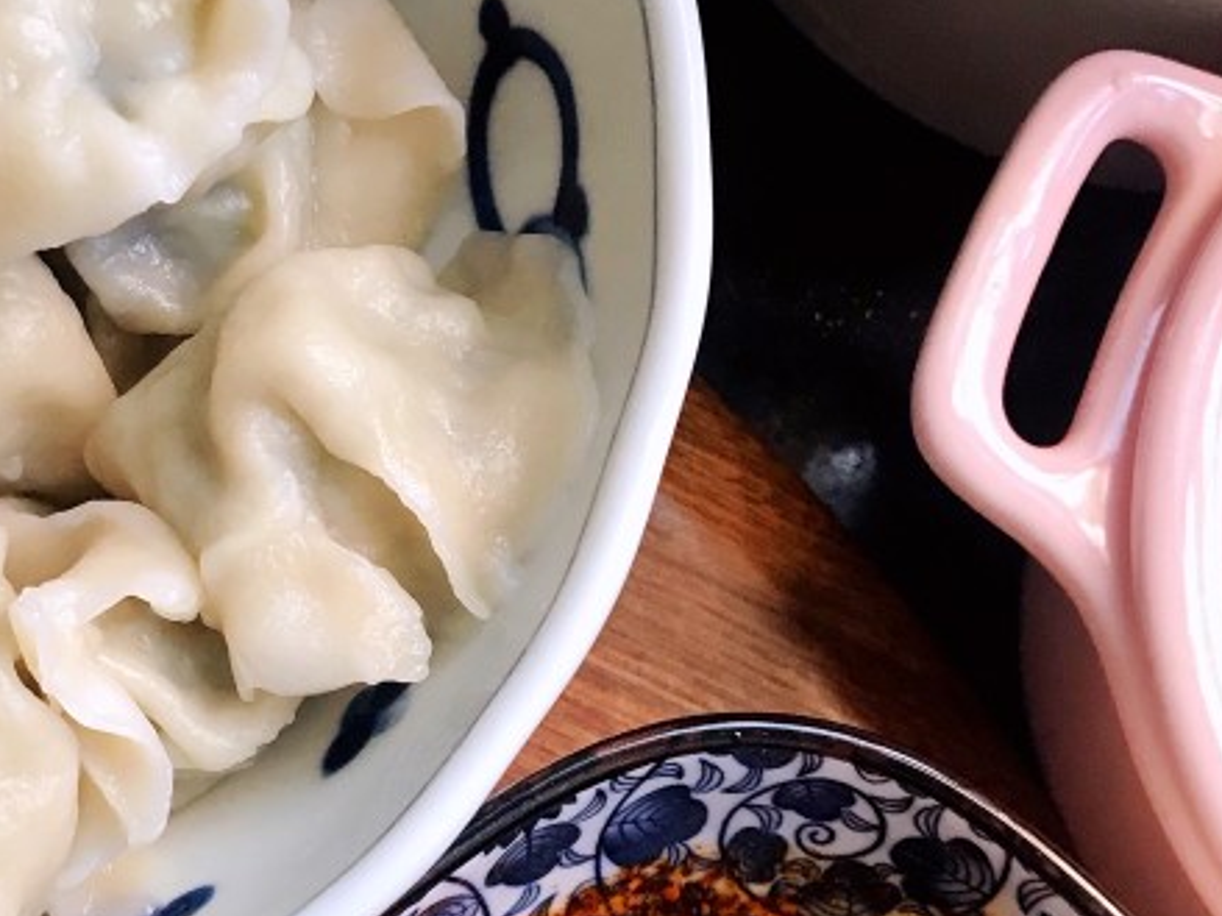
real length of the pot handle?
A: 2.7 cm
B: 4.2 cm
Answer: B
